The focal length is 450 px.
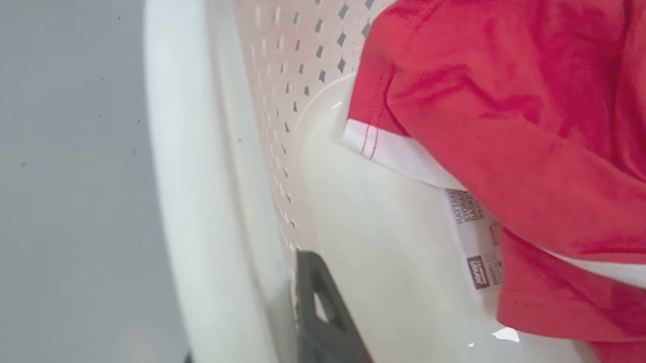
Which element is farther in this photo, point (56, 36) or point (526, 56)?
point (56, 36)

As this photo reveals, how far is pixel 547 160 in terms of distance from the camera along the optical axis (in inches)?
6.64

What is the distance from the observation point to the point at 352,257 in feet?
0.69

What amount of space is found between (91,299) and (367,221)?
10.74 inches

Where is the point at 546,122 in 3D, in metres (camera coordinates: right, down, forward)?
(0.087, -0.023, 0.184)

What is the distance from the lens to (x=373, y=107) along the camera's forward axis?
20.8 centimetres

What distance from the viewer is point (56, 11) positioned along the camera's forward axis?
43.1 cm

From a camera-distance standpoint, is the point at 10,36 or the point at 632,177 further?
the point at 10,36

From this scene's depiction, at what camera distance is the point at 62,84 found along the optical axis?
0.41m

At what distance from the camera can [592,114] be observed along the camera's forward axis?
0.620 feet

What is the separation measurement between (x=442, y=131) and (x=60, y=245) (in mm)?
344

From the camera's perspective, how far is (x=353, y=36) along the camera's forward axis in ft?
0.68

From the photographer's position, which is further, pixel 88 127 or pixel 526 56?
pixel 88 127

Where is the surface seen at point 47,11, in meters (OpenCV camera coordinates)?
(-0.277, -0.172, 0.431)

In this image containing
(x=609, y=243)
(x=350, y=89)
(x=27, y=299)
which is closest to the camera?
(x=609, y=243)

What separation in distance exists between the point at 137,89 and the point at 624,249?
15.49 inches

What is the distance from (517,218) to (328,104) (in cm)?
10.3

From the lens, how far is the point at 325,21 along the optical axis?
0.627 ft

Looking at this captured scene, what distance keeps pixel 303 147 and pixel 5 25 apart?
398 mm

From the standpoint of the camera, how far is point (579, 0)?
19.2cm

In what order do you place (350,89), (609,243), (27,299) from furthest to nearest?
(27,299) → (350,89) → (609,243)

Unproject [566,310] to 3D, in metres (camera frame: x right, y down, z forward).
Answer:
(0.091, 0.049, 0.174)

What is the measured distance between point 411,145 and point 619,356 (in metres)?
0.12
